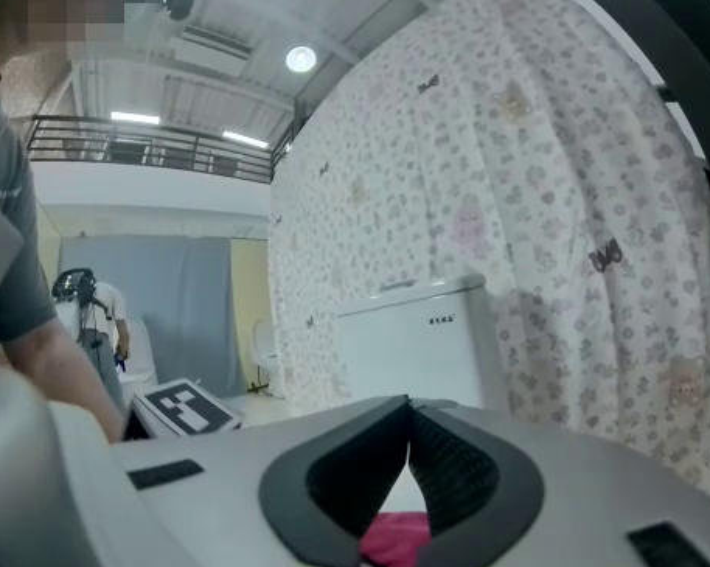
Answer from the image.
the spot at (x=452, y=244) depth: 0.580 m
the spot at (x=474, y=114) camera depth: 0.503 m
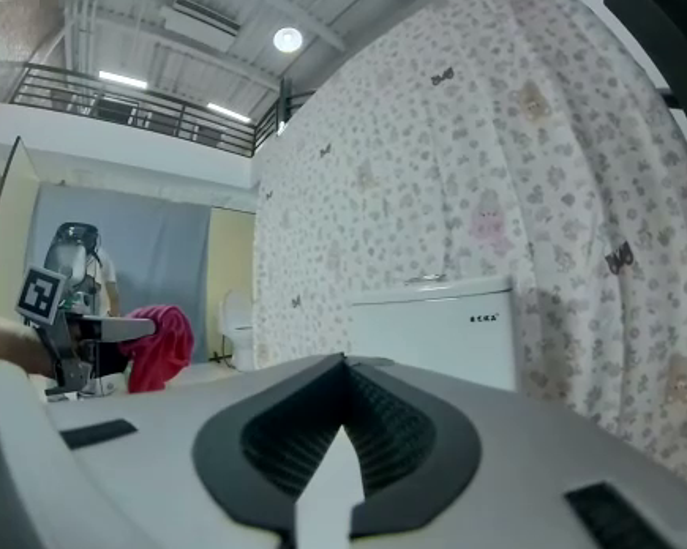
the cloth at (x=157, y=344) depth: 0.283 m
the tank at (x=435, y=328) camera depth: 0.433 m
